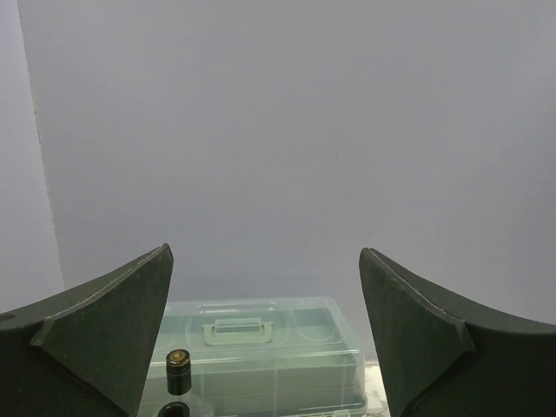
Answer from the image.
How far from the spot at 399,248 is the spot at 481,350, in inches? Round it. 29in
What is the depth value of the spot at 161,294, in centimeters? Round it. 13cm
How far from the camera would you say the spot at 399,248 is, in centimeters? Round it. 77cm
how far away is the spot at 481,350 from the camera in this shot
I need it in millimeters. 62mm
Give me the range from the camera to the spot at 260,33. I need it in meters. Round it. 0.62m
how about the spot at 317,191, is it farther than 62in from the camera no
